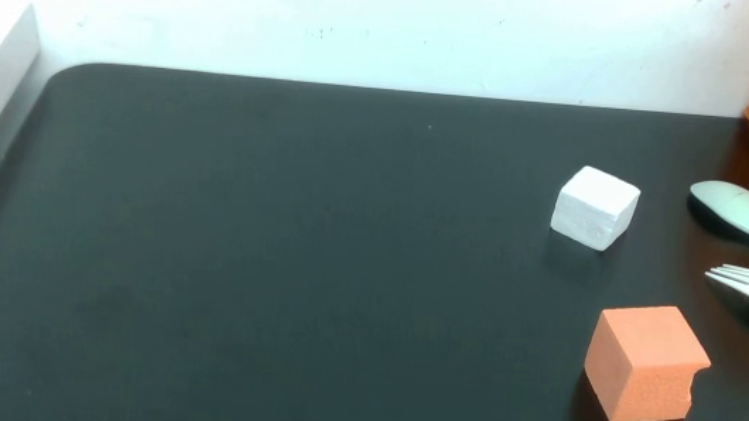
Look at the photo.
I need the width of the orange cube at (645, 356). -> Probably around 58mm.
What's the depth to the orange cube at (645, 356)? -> The camera is 360mm from the orange cube at (645, 356).
